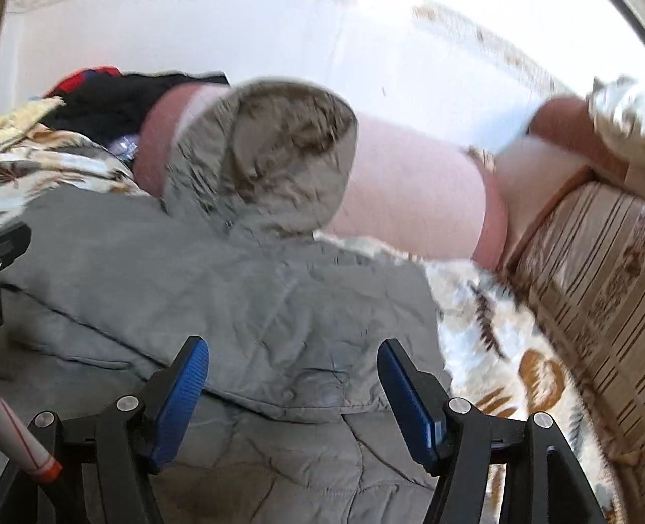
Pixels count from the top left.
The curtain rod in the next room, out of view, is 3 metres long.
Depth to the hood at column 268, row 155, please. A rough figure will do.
roughly 46 centimeters

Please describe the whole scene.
A grey hooded garment is spread out over a patterned sheet, with pink cushions or bolsters behind it and a pale wall beyond. A pile of cloth sits at the left and a brown striped cushion is at the right. Black gripper fingers with blue pads reach in from the bottom.

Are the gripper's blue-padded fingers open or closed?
Open, spread apart

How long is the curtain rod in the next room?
The curtain rod is 3 metres long.

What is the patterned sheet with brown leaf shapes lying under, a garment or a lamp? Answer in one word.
Garment

